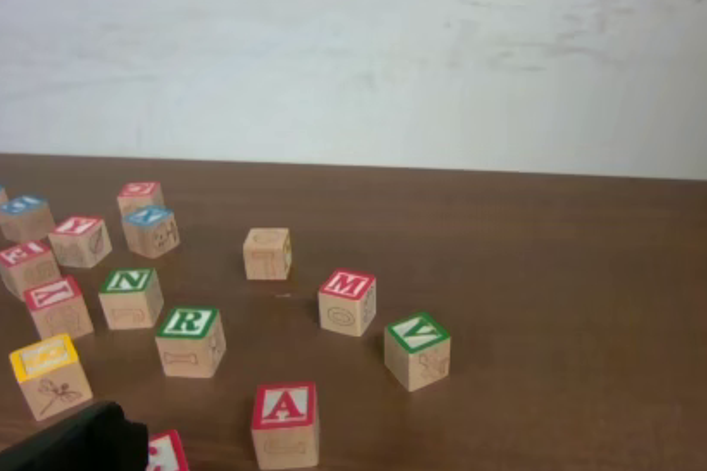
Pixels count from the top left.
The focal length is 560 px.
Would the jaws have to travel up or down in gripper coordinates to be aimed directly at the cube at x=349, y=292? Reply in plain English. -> In the gripper frame, pointing straight at the cube at x=349, y=292 requires the gripper to move down.
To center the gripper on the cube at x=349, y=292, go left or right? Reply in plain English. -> Left, that's it.
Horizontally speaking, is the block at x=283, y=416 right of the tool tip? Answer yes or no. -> no
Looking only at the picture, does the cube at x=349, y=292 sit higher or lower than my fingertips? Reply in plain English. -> The cube at x=349, y=292 is higher in the picture.
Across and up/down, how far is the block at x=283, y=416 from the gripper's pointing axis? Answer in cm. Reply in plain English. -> The gripper should go 6.1 centimetres to the left and 12.8 centimetres down.
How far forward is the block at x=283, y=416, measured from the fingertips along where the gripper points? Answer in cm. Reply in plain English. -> 14.2 centimetres or so.
